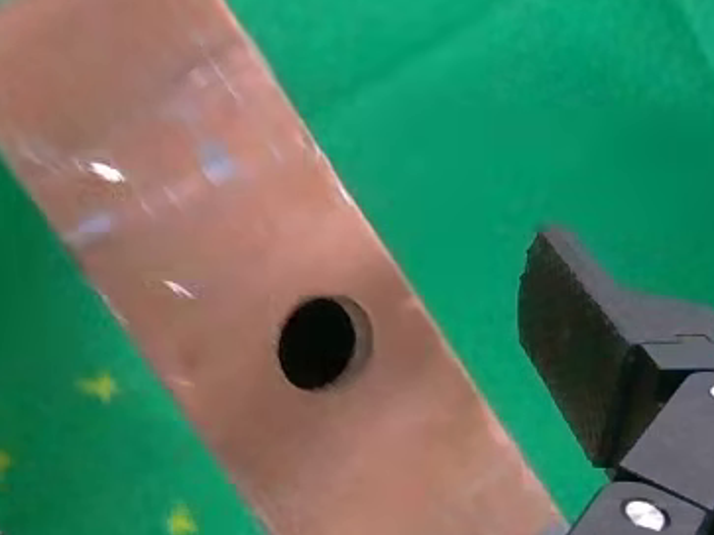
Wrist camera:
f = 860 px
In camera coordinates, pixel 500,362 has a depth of 45.1 centimeters.
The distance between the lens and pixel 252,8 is 37.7 centimeters.
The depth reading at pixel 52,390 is 36.9 centimeters.
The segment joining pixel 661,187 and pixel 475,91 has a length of 11.7 centimeters.
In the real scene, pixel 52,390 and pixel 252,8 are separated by 19.4 centimeters, point to point.
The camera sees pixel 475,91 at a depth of 42.7 centimeters.
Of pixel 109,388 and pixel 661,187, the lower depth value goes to pixel 109,388.
